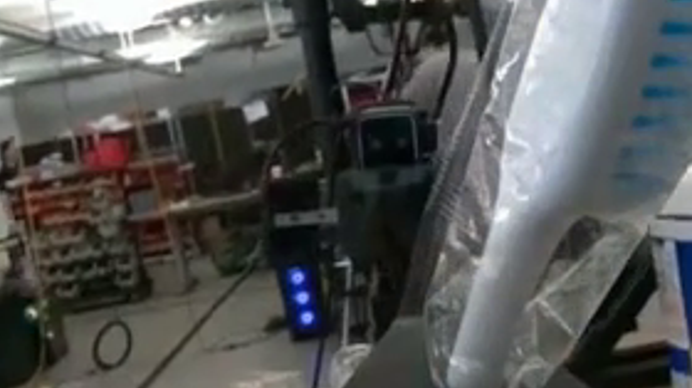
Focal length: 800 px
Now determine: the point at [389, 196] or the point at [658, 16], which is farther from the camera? The point at [389, 196] sits farther back.
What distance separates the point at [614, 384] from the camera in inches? It's roughly 31.8 inches from the lens.
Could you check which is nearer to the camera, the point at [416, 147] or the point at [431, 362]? The point at [431, 362], by the look of it.
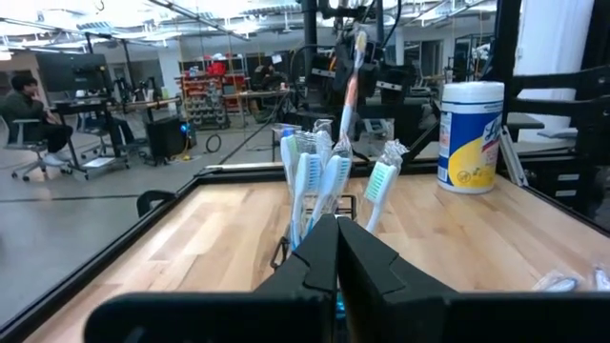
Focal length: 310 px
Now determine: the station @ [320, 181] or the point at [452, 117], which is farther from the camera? The point at [452, 117] sits farther back.
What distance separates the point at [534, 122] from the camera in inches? It's roughly 39.1 inches from the lens.
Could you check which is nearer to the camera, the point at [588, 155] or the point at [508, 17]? The point at [508, 17], by the look of it.
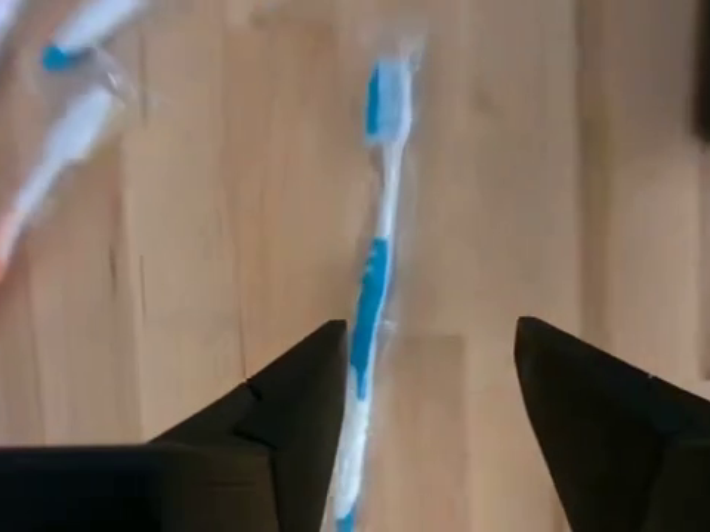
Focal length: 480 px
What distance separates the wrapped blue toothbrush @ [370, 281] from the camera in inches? It's roughly 7.4 inches from the lens.
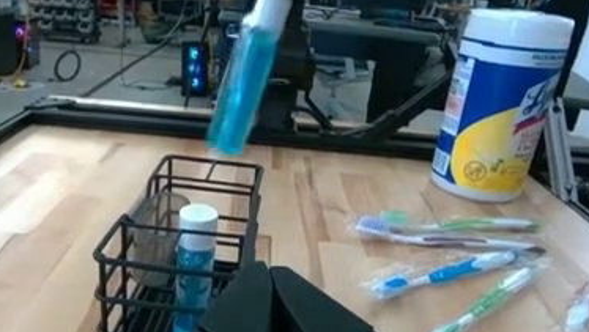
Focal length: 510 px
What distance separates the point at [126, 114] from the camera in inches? It's roughly 30.8 inches from the lens.
